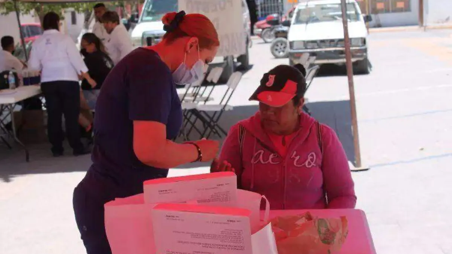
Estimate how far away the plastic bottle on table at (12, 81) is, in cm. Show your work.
Edge pixels: (10, 70), (12, 89)
Actual size: about 23.3 cm
Apparent size = sqrt((12 - 10)^2 + (89 - 70)^2) = 19 px
Focal length: about 680 px
Depth = focal length * actual size / apparent size = 680 * 23.3 / 19 = 833.9 cm
